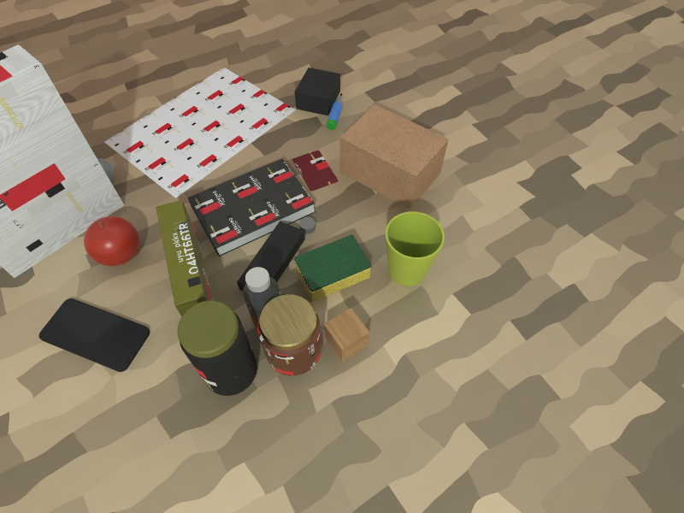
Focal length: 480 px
Depth to the cap @ x=307, y=225, please. Measure in centimetres.
Answer:
77.6
Which one's nearer, the phone @ x=95, y=334 or the spot at x=562, y=70?
Answer:
phone @ x=95, y=334
Check whether the distance from the camera to the box @ x=183, y=256 is below 27 centimetres. (Y/N)
Answer:
N.
What's the depth to the sponge @ x=333, y=267? Measure in centimetres.
Answer:
70.5
Which is nearer in depth, the spot at x=8, y=238 or the spot at x=425, y=116?
Answer:
spot at x=8, y=238
Checking: how far is the sponge @ x=333, y=267 from the phone @ x=95, y=334? Measure in centimetres.
Answer:
34.6
Distance of the spot at x=20, y=429 from camera < 100 centimetres? (Y/N)
Answer:
Y.
Camera distance of the spot at x=211, y=135? Measure in centimetres.
Answer:
90.9
